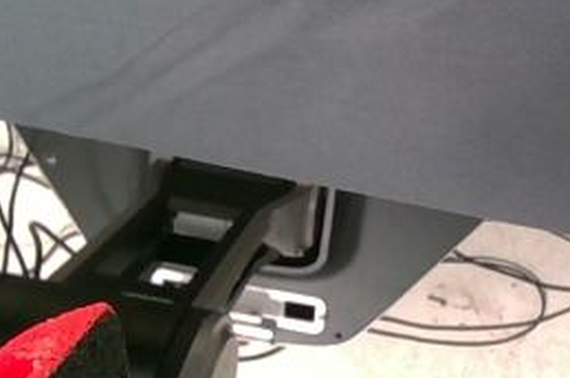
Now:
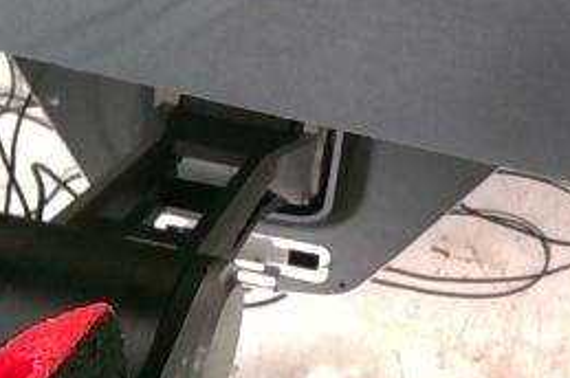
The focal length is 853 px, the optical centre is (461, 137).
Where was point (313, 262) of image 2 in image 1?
[309, 314]
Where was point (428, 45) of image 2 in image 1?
[397, 104]
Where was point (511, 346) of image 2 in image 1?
out of view
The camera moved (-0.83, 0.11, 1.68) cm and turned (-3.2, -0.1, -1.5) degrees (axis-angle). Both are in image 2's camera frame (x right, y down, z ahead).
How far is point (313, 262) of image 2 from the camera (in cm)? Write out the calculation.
Same point in image 1: (309, 314)
Lens distortion: small
With the camera's turn undone = (309, 314) rotated by (3.2, 0.1, 1.5) degrees = (308, 261)
Parallax in x = 308 - 313 = -5 px, too small to triangulate
Depth: about 102.3 cm
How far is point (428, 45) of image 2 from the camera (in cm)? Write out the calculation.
Same point in image 1: (397, 104)
Lens distortion: small
With the camera's turn undone = (397, 104) rotated by (3.2, 0.1, 1.5) degrees = (400, 54)
Parallax in x = 400 - 428 = -28 px
Pixels from centre = 400 - 461 = -61 px
Depth = (focal length * move right - pixels from centre * move ahead) / parallax = (853 * (-0.83) - (-61) * 1.68) / (-28) = (-707.99 - (-102.48)) / (-28) = -605.51 / (-28) = 21.6 cm
